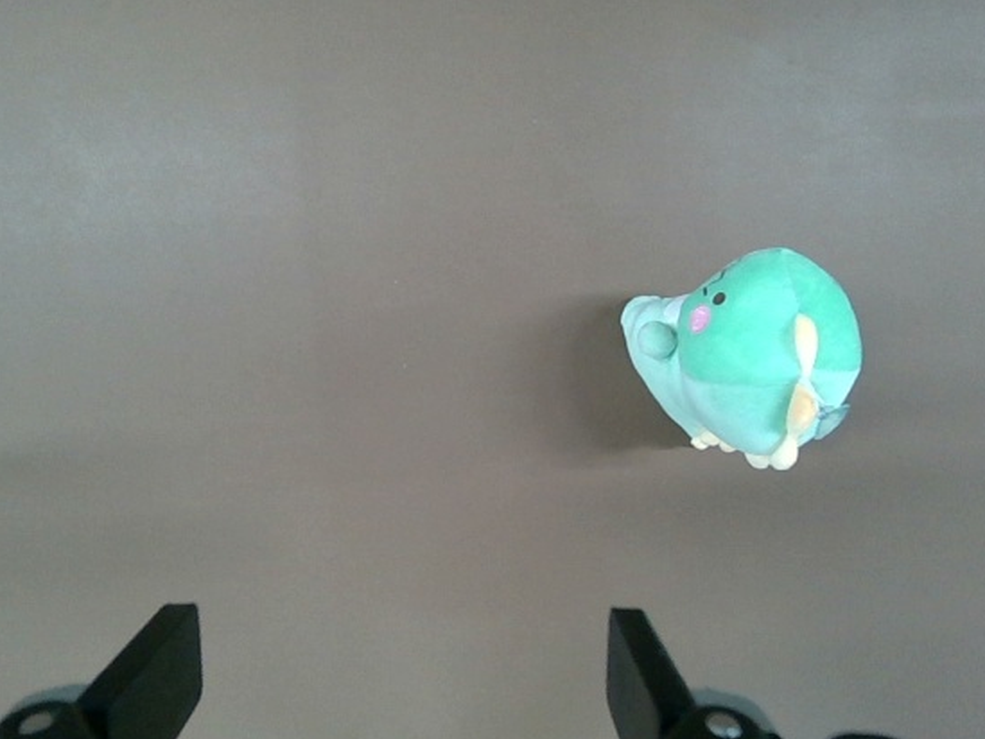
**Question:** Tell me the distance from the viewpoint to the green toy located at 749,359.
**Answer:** 40.0 centimetres

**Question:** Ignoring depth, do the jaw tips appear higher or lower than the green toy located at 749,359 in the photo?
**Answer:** lower

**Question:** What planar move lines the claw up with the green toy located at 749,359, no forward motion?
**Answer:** right: 18.2 centimetres and up: 3.9 centimetres

